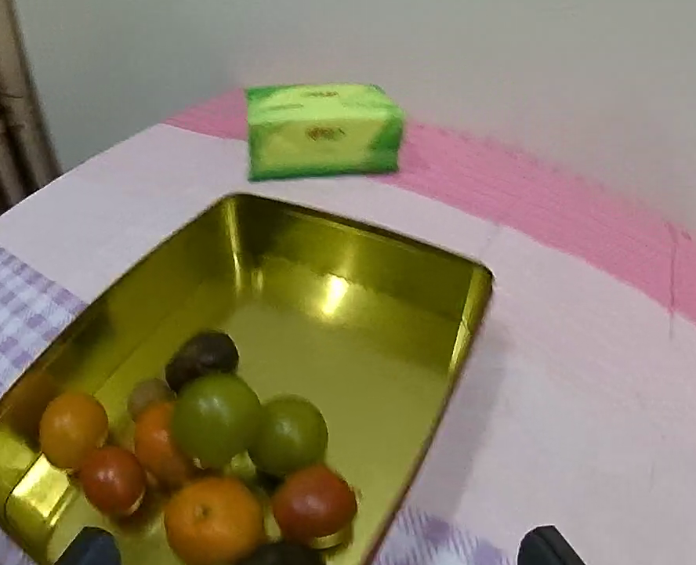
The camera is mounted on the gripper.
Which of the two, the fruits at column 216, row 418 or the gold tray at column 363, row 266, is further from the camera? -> the gold tray
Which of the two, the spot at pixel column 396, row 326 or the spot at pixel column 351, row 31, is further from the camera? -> the spot at pixel column 351, row 31
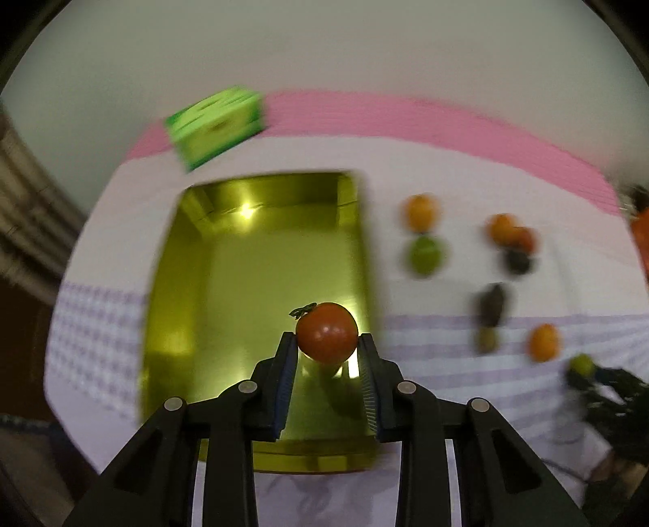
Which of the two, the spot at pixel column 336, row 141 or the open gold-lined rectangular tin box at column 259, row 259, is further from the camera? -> the spot at pixel column 336, row 141
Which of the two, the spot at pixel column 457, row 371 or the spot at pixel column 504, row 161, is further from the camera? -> the spot at pixel column 504, row 161
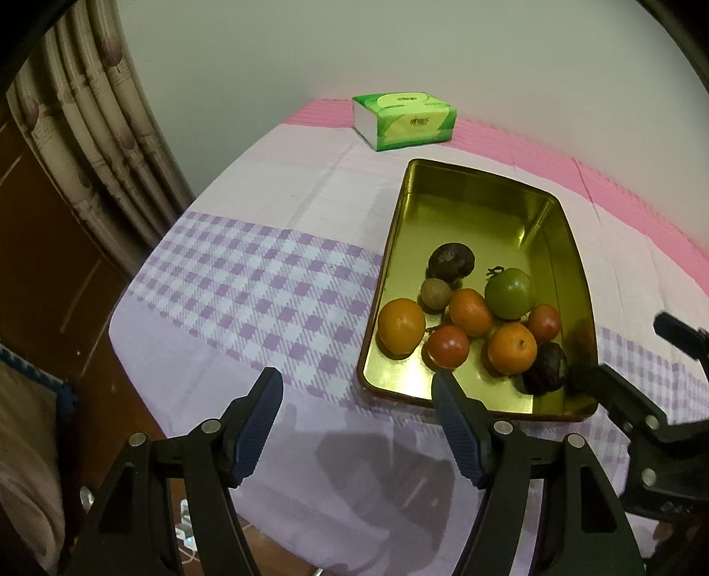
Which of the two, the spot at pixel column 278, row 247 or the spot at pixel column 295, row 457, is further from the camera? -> the spot at pixel column 278, row 247
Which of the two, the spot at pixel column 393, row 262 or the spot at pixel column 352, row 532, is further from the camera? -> the spot at pixel column 393, row 262
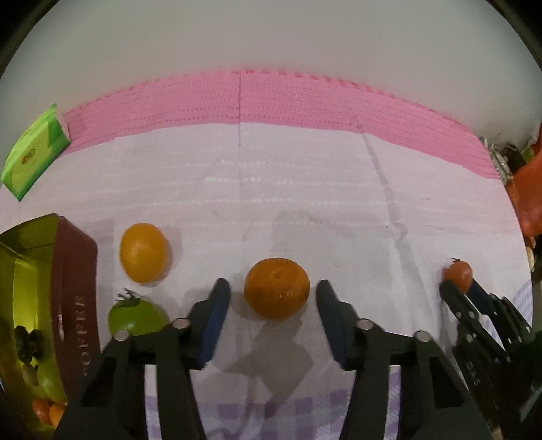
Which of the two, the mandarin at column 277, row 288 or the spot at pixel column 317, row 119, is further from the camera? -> the spot at pixel column 317, row 119
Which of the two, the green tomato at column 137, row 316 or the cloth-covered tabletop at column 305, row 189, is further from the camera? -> the cloth-covered tabletop
